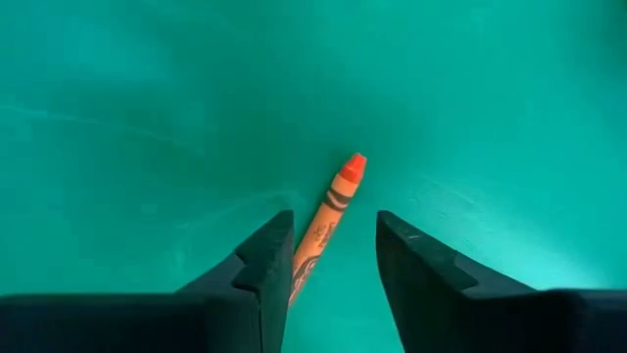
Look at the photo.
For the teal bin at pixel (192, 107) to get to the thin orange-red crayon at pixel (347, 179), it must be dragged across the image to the right.
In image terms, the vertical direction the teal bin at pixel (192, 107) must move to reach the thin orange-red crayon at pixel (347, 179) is down.
